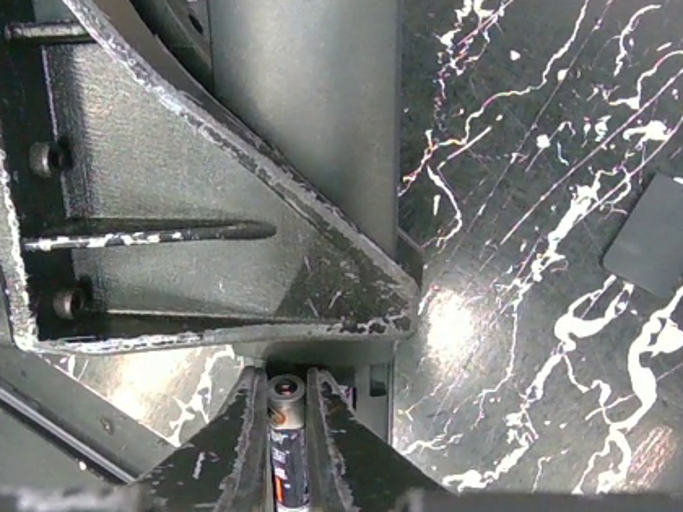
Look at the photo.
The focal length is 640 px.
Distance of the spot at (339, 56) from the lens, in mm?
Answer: Looks like 124 millimetres.
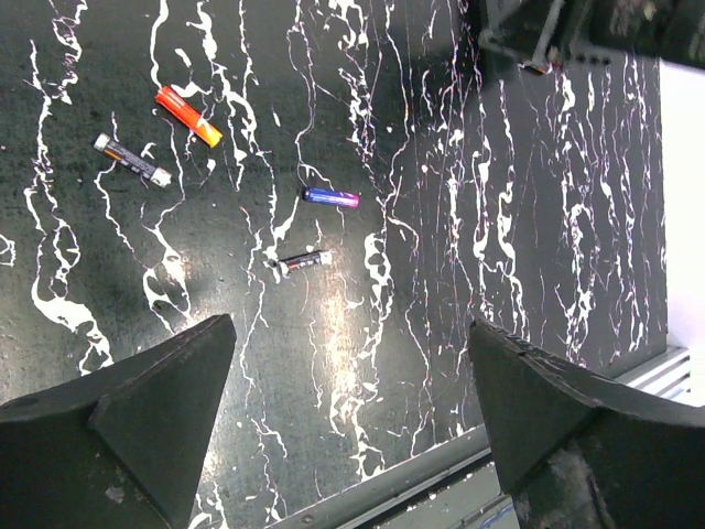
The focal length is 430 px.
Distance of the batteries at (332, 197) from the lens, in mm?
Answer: Looks like 320 millimetres.
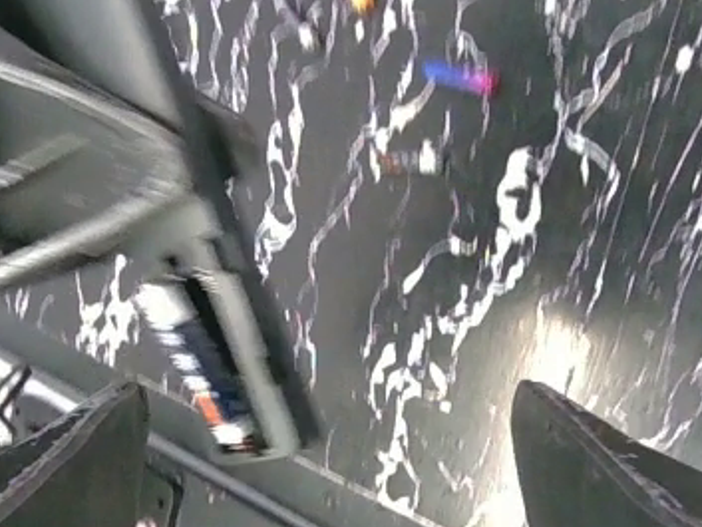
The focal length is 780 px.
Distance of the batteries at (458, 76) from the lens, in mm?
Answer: Looks like 427 millimetres.
